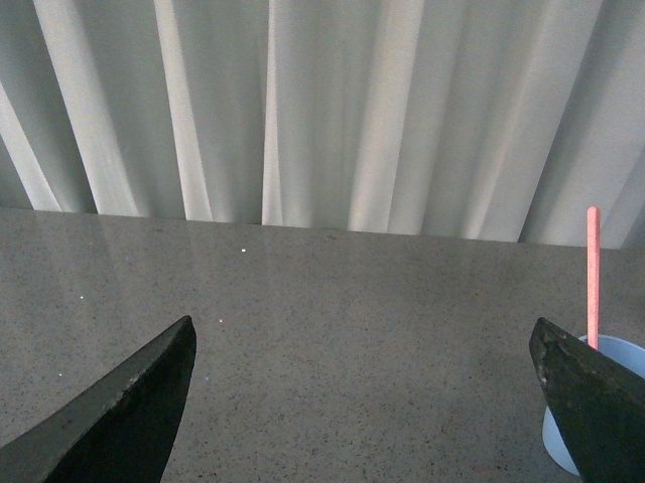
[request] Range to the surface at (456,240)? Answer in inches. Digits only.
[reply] 26.2
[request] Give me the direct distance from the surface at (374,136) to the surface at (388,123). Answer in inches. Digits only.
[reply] 1.1
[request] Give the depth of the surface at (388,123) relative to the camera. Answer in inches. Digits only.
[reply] 22.0
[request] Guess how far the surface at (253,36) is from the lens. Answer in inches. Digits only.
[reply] 21.6
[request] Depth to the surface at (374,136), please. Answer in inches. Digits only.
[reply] 22.8
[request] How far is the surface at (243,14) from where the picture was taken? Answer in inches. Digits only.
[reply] 20.9
